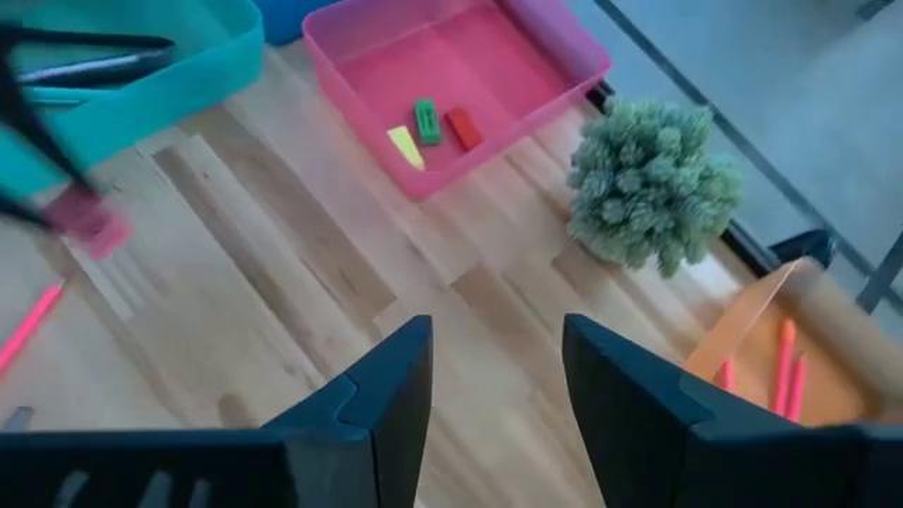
Prompt: need to line up on the green eraser, how much each way
Response: 0.047 metres to the left and 0.033 metres up

Prompt: the round spiky green plant less than 0.55 metres from the end effector fingertips
Response: yes

Prompt: Along the approach axis only, how far from the fingertips to the green eraser?
Response: 0.390 metres

